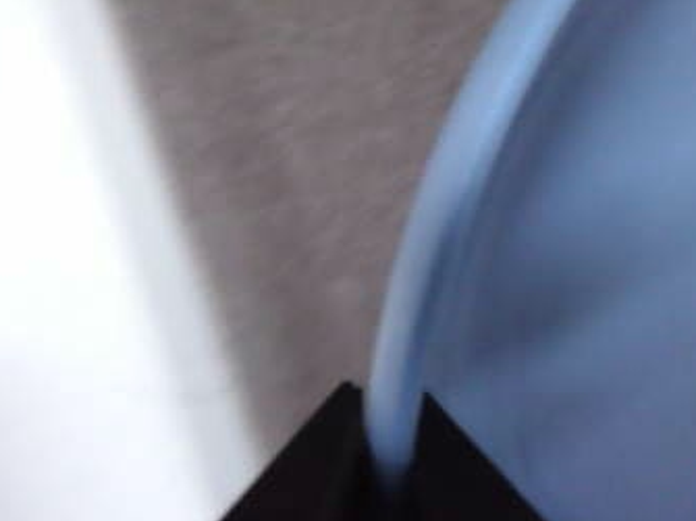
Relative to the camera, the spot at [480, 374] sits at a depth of 15.2 cm.
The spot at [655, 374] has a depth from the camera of 17.4 cm.
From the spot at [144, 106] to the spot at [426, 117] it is 7.5 cm.
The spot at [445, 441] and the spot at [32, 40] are 18.5 cm apart.
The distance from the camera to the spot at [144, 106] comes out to 24.6 cm.
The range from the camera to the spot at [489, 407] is 15.5 cm.
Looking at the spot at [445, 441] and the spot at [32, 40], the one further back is the spot at [32, 40].
